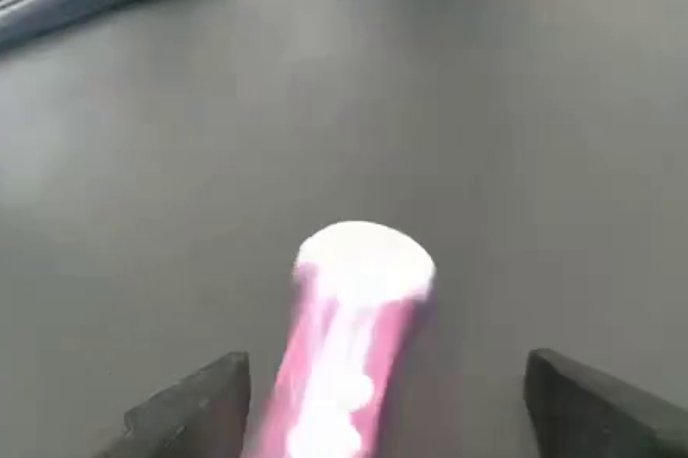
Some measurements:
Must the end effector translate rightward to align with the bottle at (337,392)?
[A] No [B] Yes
A
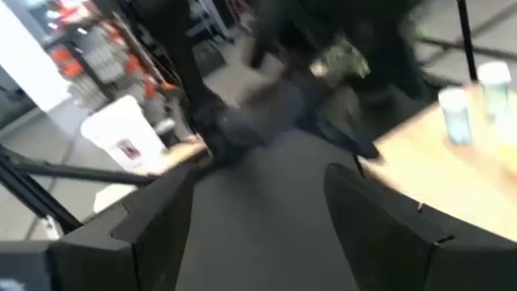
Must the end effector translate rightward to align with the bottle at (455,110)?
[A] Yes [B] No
A
